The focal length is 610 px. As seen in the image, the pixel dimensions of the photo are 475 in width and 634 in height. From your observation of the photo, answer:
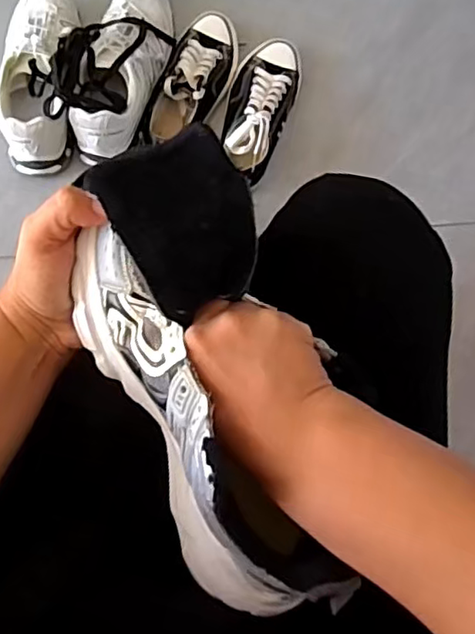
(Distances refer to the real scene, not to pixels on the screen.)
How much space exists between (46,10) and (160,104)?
0.682 ft

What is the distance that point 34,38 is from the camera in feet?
2.410

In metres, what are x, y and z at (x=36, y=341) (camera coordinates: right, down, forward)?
(-0.116, 0.012, 0.347)

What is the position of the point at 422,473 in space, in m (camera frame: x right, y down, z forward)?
(0.078, 0.064, 0.289)

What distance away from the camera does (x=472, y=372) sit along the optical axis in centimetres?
87.6

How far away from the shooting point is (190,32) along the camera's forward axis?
0.842m

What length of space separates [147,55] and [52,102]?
0.151 meters

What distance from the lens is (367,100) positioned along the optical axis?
90.3 cm

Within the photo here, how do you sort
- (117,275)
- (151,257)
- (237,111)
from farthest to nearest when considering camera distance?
(237,111) > (117,275) > (151,257)

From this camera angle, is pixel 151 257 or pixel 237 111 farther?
pixel 237 111

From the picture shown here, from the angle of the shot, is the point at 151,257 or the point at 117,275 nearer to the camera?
the point at 151,257

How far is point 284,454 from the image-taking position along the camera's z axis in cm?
30.0

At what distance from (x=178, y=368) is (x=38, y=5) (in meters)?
0.708

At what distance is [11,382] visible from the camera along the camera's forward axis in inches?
13.44

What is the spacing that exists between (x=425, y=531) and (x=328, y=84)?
758 millimetres

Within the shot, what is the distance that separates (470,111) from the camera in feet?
3.009

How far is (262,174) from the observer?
0.820m

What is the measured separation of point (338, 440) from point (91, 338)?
0.147 metres

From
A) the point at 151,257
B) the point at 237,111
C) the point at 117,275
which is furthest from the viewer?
the point at 237,111

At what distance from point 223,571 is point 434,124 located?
75.6cm

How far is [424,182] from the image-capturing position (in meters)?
0.881

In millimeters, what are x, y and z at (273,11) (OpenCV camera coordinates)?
(58, -495, 924)
